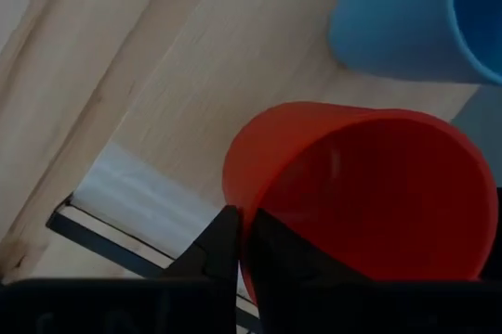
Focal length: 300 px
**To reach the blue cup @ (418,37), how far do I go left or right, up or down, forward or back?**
right: 7.1 cm / up: 6.4 cm / forward: 3.4 cm

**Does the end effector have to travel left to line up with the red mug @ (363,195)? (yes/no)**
no

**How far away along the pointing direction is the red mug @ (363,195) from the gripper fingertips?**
~3.9 cm

